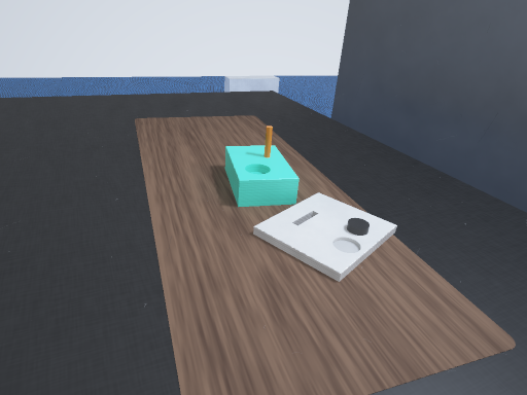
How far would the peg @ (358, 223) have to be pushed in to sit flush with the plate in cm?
0.8

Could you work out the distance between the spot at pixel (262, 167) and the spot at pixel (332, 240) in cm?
13.9

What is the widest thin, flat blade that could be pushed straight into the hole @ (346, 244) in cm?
2.7

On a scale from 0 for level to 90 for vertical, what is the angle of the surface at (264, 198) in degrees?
90

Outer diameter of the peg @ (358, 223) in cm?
2.2

